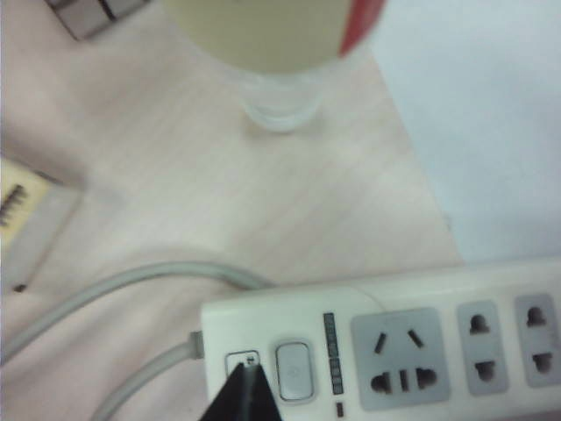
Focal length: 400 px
The power strip at 394,343, relative to the gripper: left side or right side?
Right
How much approach distance remains between the fingertips and the power strip at 394,343? Say it as you would aloud.
Four centimetres
